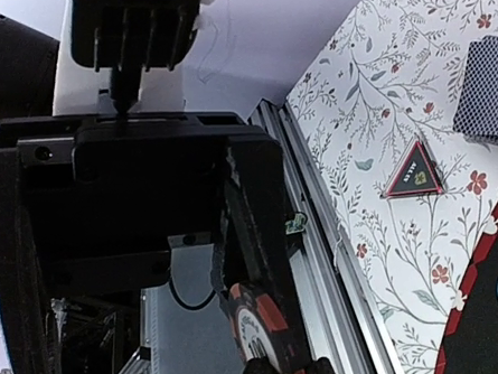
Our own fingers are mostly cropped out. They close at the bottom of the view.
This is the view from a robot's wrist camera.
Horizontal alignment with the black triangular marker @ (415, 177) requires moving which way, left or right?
right
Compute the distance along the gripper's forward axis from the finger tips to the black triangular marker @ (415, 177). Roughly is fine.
23 centimetres
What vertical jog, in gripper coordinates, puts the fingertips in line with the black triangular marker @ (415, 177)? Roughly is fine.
down: 5 centimetres
